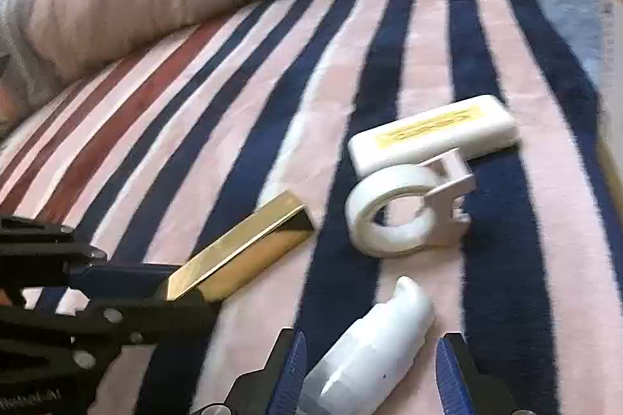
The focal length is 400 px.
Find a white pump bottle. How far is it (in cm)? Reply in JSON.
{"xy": [372, 359], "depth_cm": 11.1}
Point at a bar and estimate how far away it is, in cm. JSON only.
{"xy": [243, 245], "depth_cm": 17.1}
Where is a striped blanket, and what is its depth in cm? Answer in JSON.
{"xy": [430, 26], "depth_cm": 31.2}
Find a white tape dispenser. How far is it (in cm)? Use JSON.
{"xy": [407, 211], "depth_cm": 18.2}
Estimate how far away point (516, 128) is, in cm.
18.6
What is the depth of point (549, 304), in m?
0.14
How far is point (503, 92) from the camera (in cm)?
22.4
